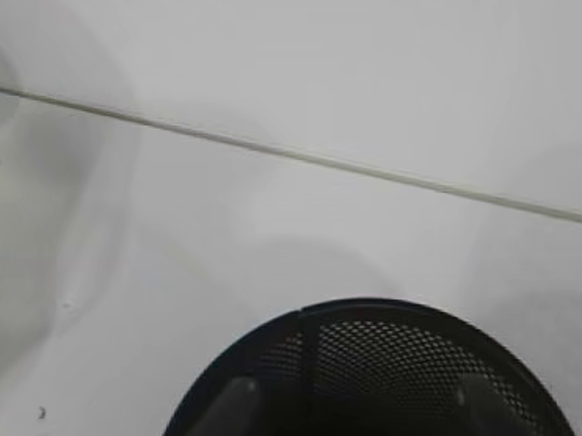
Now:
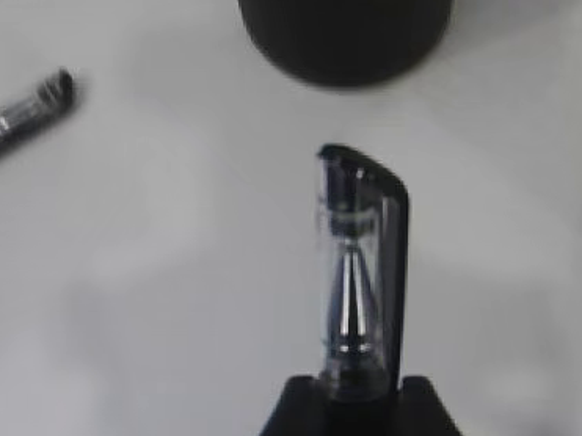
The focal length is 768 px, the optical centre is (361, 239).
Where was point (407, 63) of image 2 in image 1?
out of view
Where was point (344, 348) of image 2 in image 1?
moved
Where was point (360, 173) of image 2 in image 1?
moved
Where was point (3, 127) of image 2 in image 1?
out of view
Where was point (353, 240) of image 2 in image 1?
moved
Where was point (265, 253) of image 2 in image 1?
out of view
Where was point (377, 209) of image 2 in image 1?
moved
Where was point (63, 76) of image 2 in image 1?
out of view
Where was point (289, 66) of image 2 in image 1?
out of view
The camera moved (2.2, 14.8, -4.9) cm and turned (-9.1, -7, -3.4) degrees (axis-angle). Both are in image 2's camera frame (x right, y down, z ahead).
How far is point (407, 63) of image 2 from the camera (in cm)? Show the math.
In image 1: out of view, so can't triangulate
Estimated depth: about 27.2 cm
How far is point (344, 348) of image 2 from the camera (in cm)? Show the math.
In image 1: it moved, so can't triangulate
Estimated depth: about 11.1 cm
